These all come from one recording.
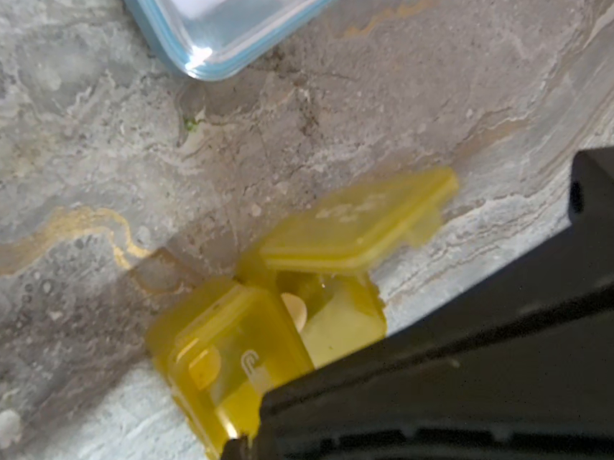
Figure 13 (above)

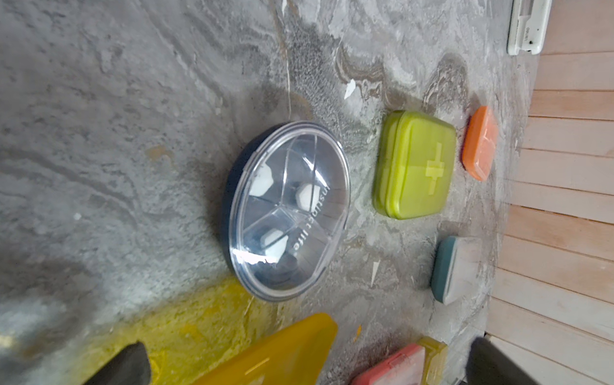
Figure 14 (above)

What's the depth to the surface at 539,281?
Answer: 0.709 meters
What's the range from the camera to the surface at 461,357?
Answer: 0.540 meters
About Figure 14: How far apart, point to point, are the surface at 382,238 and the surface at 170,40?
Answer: 0.194 meters
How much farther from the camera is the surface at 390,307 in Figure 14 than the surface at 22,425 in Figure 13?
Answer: 0.179 meters
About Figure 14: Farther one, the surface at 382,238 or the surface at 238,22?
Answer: the surface at 382,238
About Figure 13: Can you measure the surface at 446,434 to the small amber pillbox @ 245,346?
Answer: 0.044 meters
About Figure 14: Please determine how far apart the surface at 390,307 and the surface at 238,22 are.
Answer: 0.244 meters
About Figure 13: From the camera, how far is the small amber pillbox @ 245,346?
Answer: 0.111 meters
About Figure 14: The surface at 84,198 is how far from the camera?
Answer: 0.097 meters
